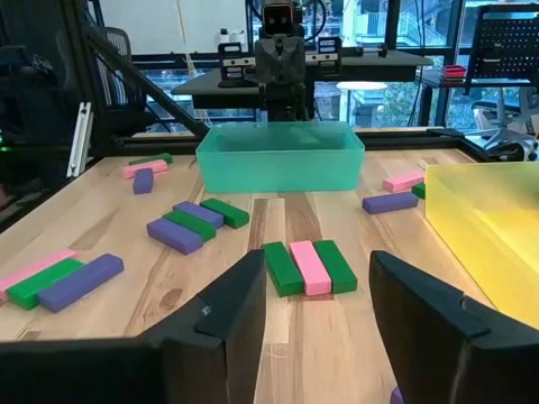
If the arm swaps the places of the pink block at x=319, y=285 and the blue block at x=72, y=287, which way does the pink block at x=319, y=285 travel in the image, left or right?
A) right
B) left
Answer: B
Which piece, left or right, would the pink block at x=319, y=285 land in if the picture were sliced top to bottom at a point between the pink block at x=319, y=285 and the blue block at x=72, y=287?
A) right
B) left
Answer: A
